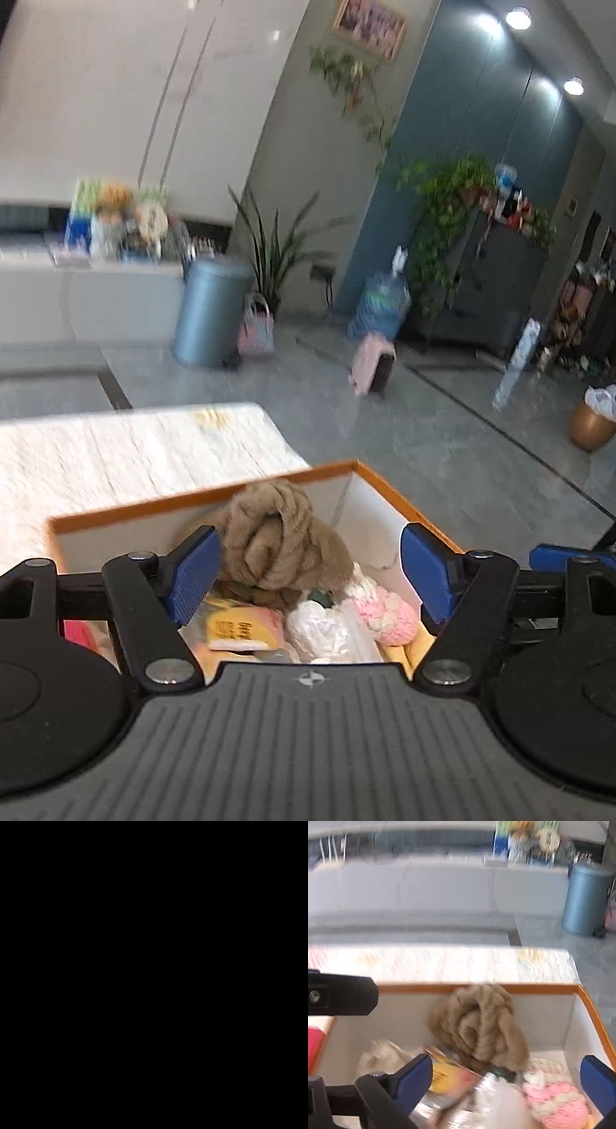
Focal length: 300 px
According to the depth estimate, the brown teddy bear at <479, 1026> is 0.31m from the camera.
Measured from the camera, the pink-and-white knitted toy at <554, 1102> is 0.27m away.
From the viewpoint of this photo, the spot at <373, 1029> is 0.37m away.
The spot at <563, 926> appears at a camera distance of 1.68m.
